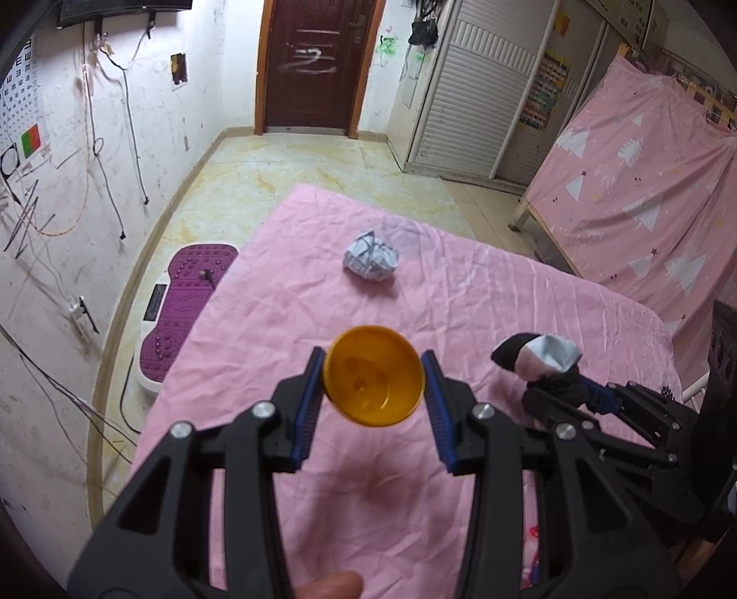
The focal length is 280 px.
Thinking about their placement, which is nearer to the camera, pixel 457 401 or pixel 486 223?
pixel 457 401

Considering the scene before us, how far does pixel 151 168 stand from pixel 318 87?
61.19 inches

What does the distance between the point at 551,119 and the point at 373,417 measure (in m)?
2.63

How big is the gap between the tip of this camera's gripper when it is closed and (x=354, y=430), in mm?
45

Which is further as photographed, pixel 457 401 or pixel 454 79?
pixel 454 79

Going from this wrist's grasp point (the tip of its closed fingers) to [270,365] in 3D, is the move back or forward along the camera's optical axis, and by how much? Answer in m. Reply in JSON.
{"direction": "forward", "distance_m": 0.027}

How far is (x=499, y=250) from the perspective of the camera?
0.27 meters

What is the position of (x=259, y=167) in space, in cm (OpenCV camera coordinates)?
(-77.9, -85.0, 170.5)

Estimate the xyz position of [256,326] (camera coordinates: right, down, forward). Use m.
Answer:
(-0.074, 0.023, 0.171)

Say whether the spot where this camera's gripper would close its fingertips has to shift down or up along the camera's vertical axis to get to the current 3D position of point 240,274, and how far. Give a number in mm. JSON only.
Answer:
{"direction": "up", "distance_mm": 47}

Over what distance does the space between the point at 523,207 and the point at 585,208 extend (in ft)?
1.66

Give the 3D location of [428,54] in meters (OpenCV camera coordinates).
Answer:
(0.361, -1.537, 1.334)

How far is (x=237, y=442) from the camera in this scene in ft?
0.20

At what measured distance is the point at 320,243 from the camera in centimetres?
23.0

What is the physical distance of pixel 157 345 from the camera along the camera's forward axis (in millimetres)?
723

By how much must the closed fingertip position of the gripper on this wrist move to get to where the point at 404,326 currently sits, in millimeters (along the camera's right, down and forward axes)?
(22, -11, 65)

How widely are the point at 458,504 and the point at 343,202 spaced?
26.9cm

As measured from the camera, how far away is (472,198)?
1.96 meters

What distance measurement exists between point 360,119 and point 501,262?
241.3 centimetres

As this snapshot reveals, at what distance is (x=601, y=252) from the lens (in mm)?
1108

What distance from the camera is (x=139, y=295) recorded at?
93.4 cm

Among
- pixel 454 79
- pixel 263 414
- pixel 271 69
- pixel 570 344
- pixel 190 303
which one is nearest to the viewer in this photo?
pixel 263 414

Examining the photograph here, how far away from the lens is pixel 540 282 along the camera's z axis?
0.853ft

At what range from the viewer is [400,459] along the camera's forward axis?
0.451 feet

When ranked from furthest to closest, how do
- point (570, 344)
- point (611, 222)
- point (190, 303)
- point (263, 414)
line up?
1. point (611, 222)
2. point (190, 303)
3. point (570, 344)
4. point (263, 414)

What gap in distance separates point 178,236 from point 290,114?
151.5 cm

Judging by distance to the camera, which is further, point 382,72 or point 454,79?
point 382,72
